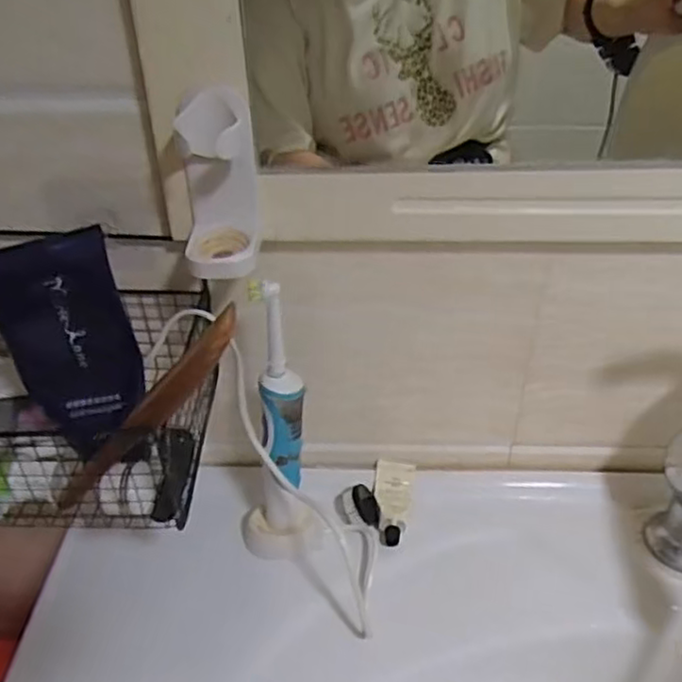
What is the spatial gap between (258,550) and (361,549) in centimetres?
8.3

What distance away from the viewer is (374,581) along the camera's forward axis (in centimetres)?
53.1

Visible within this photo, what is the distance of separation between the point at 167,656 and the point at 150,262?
10.93 inches

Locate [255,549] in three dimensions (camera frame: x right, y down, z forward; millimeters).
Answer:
(-68, 166, 556)

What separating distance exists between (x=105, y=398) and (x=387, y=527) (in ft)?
0.829

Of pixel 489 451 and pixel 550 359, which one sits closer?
pixel 550 359

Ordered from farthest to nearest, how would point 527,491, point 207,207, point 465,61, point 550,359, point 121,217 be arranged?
1. point 465,61
2. point 527,491
3. point 550,359
4. point 121,217
5. point 207,207

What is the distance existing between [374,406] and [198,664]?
239 millimetres

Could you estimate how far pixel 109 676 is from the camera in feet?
1.555

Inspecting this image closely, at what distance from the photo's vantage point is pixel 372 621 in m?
0.517

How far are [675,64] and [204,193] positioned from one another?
617 millimetres

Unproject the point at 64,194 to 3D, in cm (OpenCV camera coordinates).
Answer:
(-19.3, -10.2, 48.6)

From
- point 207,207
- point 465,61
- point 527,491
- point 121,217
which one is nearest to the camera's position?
point 207,207

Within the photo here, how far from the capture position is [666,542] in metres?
0.554

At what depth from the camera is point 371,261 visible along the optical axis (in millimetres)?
508

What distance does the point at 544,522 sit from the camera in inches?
23.22

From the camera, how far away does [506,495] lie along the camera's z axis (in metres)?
0.604

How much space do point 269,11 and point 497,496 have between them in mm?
675

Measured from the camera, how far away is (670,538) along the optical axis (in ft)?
1.810

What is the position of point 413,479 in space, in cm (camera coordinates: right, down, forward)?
(6.3, 12.1, 61.2)

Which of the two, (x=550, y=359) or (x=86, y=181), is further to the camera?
(x=550, y=359)

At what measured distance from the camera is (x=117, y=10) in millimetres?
405

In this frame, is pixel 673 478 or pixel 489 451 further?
pixel 489 451
